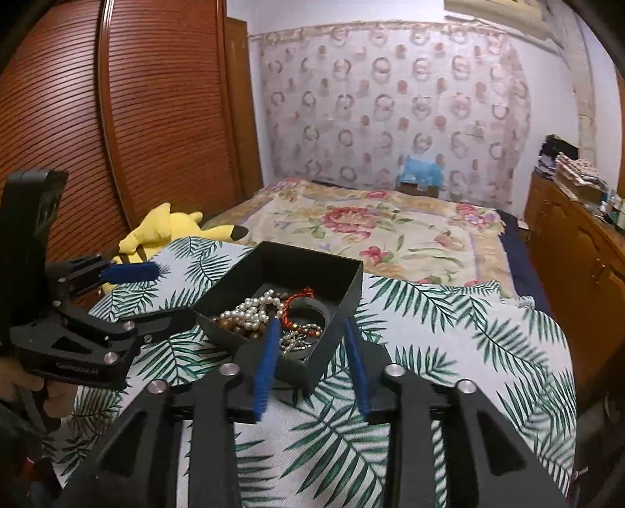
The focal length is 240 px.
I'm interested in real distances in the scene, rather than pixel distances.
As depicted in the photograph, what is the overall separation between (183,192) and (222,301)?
99.3 centimetres

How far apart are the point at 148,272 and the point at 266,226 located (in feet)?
2.856

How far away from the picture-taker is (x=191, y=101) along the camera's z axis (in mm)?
897

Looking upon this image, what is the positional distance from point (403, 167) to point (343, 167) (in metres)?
0.523

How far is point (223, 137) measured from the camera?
1169 millimetres

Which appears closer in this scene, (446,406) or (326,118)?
(446,406)

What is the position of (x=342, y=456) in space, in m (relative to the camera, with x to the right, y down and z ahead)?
(0.023, 0.153, 0.137)

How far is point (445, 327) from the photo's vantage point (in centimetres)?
22.6

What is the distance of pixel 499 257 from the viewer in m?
0.773

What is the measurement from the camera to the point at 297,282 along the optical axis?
0.952ft

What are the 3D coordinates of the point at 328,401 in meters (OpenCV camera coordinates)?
(0.014, 0.125, 0.179)

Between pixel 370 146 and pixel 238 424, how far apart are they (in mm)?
2035

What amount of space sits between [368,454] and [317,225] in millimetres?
979

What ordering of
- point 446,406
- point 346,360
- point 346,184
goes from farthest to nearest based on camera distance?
1. point 346,184
2. point 346,360
3. point 446,406

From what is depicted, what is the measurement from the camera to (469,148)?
1464 mm

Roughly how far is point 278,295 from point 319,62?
2.115 meters

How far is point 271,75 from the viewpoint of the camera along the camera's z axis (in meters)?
1.776

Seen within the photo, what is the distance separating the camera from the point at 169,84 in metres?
0.746

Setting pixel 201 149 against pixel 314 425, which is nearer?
pixel 314 425

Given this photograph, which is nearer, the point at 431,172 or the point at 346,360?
the point at 346,360

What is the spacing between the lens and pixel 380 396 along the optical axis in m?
0.066

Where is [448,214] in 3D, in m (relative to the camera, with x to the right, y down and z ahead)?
(0.683, -0.205, 1.083)

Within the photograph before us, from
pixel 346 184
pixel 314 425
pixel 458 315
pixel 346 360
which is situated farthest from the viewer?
pixel 346 184
